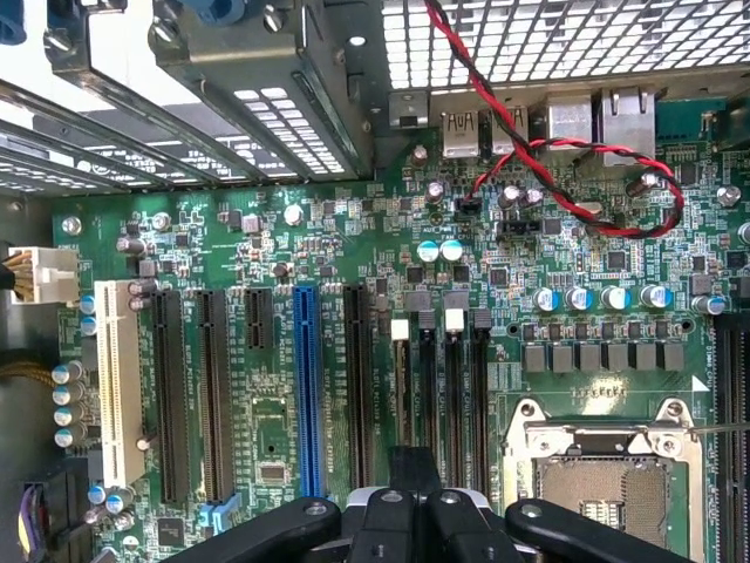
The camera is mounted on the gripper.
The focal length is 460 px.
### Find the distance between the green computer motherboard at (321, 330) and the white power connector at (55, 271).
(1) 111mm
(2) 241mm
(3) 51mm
(1) 111mm

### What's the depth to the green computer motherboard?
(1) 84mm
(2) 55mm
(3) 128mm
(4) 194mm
(4) 194mm

